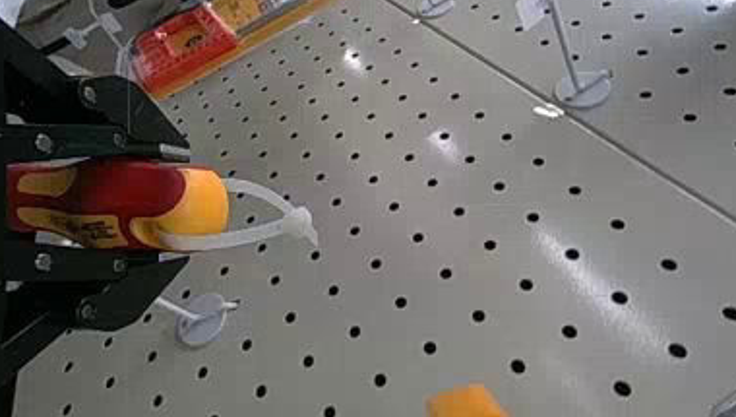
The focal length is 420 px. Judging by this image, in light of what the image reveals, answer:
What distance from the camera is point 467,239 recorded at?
0.240 metres

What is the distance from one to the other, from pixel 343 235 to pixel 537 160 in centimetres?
12.8

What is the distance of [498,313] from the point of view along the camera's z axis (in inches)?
8.31

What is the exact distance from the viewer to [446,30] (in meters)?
0.365

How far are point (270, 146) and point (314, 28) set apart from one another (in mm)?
173

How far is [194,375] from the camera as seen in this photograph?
238mm

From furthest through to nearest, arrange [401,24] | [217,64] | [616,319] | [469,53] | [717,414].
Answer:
[401,24] → [469,53] → [217,64] → [616,319] → [717,414]

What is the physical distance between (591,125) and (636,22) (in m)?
0.104

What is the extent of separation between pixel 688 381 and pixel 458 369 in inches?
3.62

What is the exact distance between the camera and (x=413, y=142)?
0.972 feet

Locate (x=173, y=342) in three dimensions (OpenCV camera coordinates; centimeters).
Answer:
(-11.9, 8.2, 25.6)

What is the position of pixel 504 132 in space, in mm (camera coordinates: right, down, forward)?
(89, -50, 277)

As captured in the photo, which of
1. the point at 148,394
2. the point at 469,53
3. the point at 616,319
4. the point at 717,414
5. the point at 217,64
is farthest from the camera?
the point at 469,53

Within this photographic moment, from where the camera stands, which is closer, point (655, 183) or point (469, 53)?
point (655, 183)

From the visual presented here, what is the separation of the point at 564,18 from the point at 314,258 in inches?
10.46

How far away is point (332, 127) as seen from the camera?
332 mm

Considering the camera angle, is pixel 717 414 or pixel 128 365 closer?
pixel 717 414

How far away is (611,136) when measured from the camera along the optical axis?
25.2cm

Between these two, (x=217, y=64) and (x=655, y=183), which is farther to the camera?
(x=217, y=64)

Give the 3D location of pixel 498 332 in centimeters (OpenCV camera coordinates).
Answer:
(6.3, 6.0, 20.6)

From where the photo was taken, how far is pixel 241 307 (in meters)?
0.256

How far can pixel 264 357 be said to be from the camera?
0.763ft

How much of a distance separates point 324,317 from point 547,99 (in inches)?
8.02
